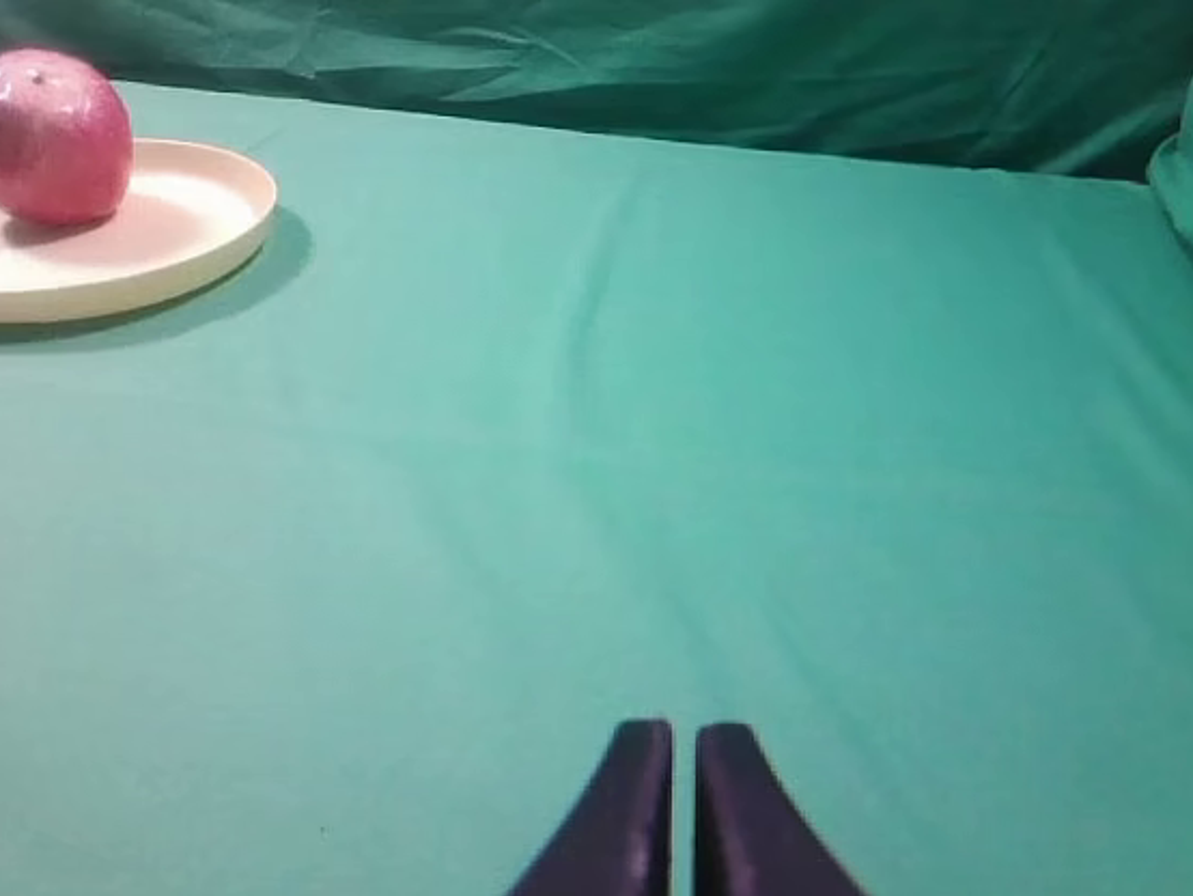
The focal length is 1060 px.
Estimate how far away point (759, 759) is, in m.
0.105
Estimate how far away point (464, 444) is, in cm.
40.4
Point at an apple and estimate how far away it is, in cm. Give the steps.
Location: (61, 141)
Edges: (61, 52), (61, 227)
Apparent size = 227 - 52 = 175 px
Actual size ≈ 8.1 cm
Distance = focal length * actual size / apparent size = 1060 * 8.1 / 175 = 49.1 cm
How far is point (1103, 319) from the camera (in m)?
0.508
